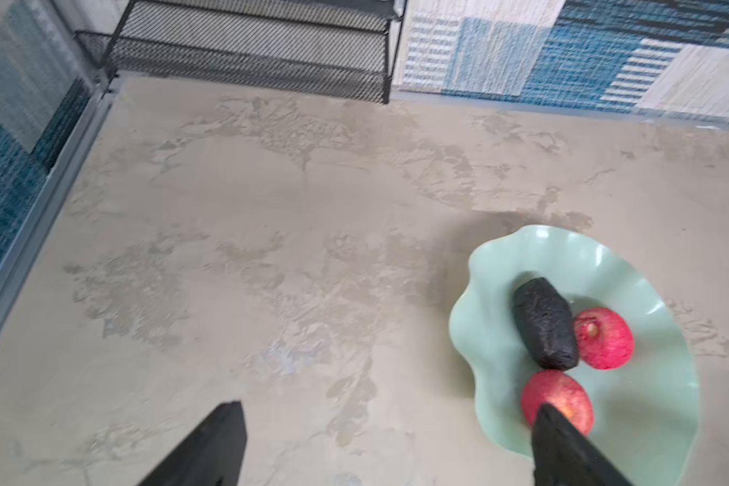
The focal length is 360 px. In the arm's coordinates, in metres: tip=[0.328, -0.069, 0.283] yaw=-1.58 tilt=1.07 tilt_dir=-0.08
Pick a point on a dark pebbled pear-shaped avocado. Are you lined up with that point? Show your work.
Dark pebbled pear-shaped avocado: pixel (541, 309)
Going straight down, the gripper lands at: (343, 466)
Error right in the picture ≈ 0.184 m
Error up in the picture ≈ 0.119 m
Picture right, in the arm's axes = (cos(yaw), sin(yaw)) = (cos(-1.58), sin(-1.58)) = (-0.009, -1.000)
Picture up, in the arm's axes = (-sin(yaw), cos(yaw)) = (1.000, -0.009)
Move = error right · picture right + error up · picture up = 0.184 · (-0.009, -1.000) + 0.119 · (1.000, -0.009) = (0.117, -0.185) m
Target = tip + move = (0.328, -0.069) + (0.117, -0.185) = (0.445, -0.254) m
Distance to move = √(0.117² + (-0.185)²) = 0.219 m
Lined up (within 0.02 m)? 0.219 ≥ 0.02, so no
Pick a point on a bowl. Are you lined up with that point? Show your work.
Bowl: pixel (642, 395)
Going straight down, the gripper lands at: (343, 466)
Error right in the picture ≈ 0.282 m
Error up in the picture ≈ 0.052 m
Picture right, in the arm's axes = (cos(yaw), sin(yaw)) = (cos(-1.58), sin(-1.58)) = (-0.009, -1.000)
Picture up, in the arm's axes = (-sin(yaw), cos(yaw)) = (1.000, -0.009)
Move = error right · picture right + error up · picture up = 0.282 · (-0.009, -1.000) + 0.052 · (1.000, -0.009) = (0.049, -0.282) m
Target = tip + move = (0.328, -0.069) + (0.049, -0.282) = (0.377, -0.351) m
Distance to move = √(0.049² + (-0.282)²) = 0.286 m
Lined up (within 0.02 m)? 0.286 ≥ 0.02, so no
